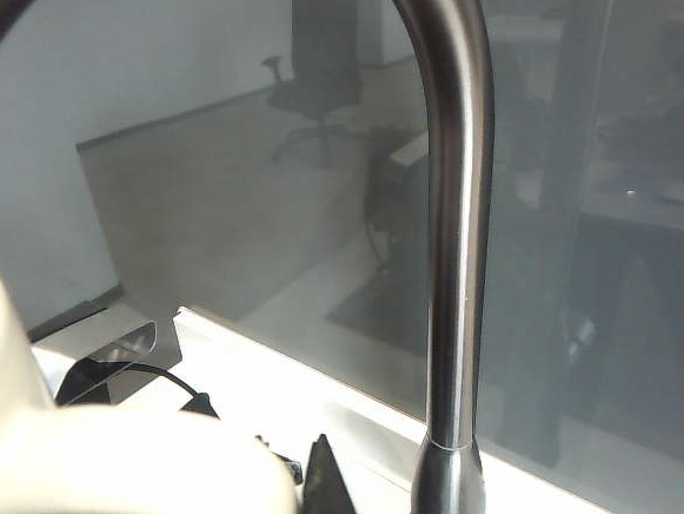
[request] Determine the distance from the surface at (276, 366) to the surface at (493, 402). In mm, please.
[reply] approximately 198 mm
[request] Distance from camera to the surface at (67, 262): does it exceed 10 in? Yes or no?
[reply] yes
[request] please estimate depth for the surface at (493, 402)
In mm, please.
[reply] approximately 339 mm
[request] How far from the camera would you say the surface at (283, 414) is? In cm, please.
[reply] approximately 48.3 cm
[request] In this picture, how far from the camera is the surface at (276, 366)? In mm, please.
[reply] approximately 465 mm
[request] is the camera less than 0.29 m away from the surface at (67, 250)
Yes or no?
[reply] no
